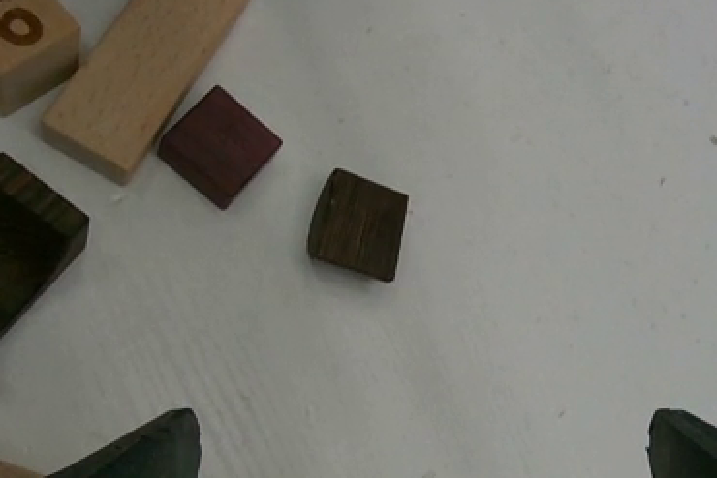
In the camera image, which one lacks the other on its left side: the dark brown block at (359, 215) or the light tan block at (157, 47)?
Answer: the light tan block
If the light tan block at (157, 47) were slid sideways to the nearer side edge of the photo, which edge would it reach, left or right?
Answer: left
